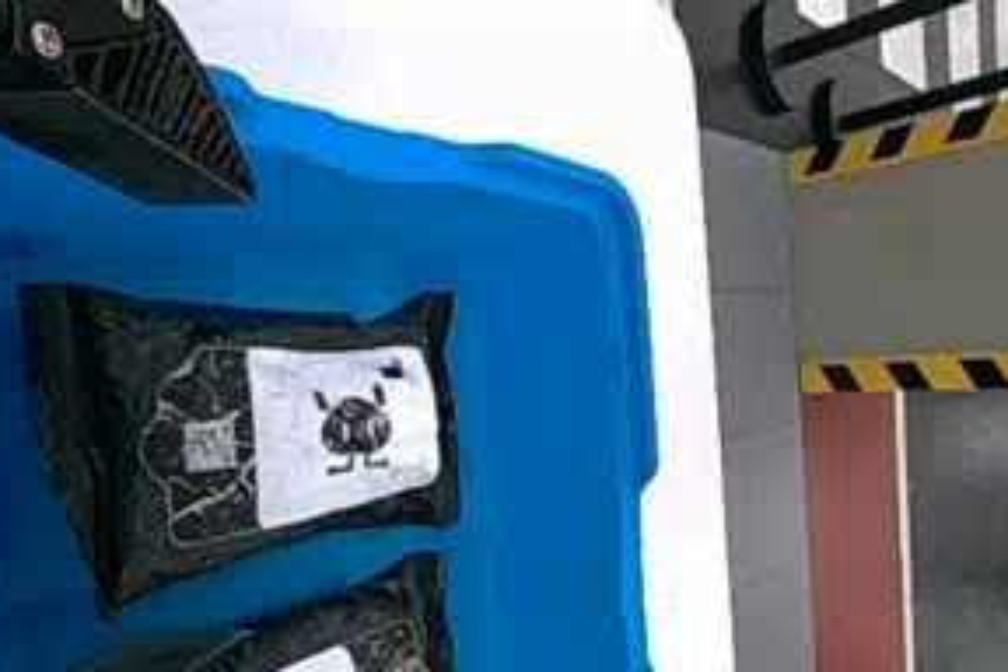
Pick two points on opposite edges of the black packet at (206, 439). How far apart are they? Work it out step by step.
Actual span ≈ 12.9 cm
Edge pixels: (42, 447), (451, 429)
Span in pixels = √((451 − 42)² + (447 − 429)²) = 409 px
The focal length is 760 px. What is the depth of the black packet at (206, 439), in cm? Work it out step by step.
Distance = focal length × actual span / span in pixels = 760 × 12.9 / 409 = 24.0 cm
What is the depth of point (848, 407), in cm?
264.2
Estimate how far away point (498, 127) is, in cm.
35.3
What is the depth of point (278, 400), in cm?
23.0
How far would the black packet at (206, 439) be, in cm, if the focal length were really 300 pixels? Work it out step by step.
Distance = focal length × actual span / span in pixels = 300 × 12.9 / 409 = 9.5 cm
